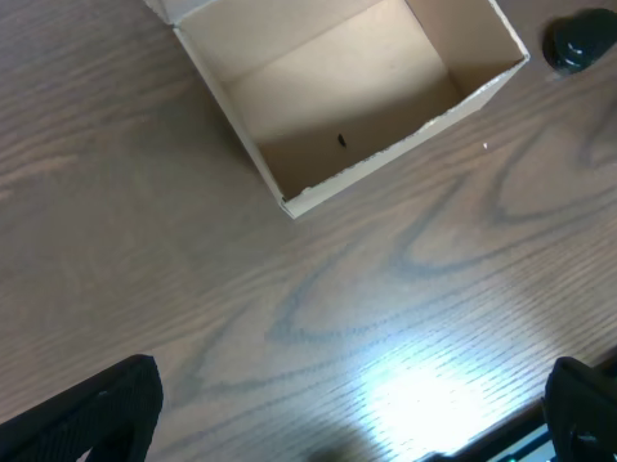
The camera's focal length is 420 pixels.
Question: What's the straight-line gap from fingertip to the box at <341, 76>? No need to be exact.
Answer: roughly 13 in

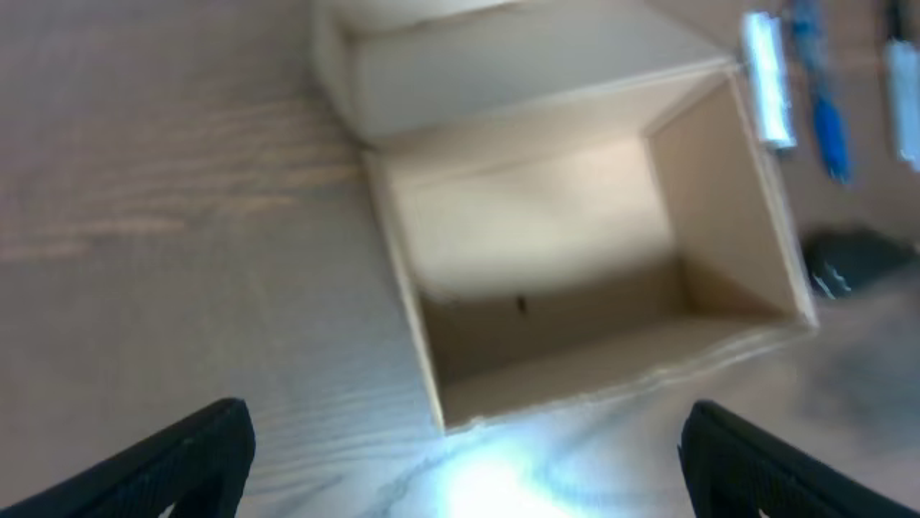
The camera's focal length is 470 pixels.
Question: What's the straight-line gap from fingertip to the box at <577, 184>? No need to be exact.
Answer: roughly 10 in

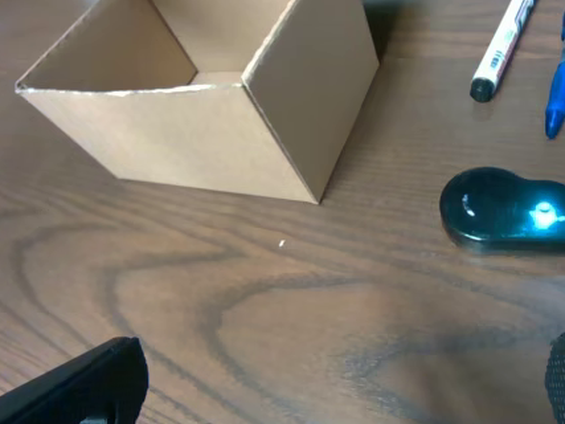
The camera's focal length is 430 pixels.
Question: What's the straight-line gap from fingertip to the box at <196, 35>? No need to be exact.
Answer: roughly 14 in

